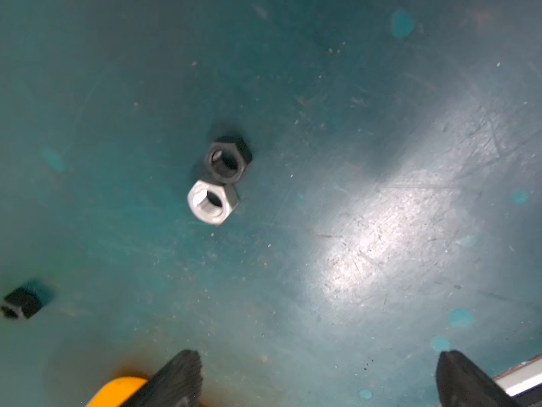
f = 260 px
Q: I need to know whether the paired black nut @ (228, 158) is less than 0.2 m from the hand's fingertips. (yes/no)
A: Yes.
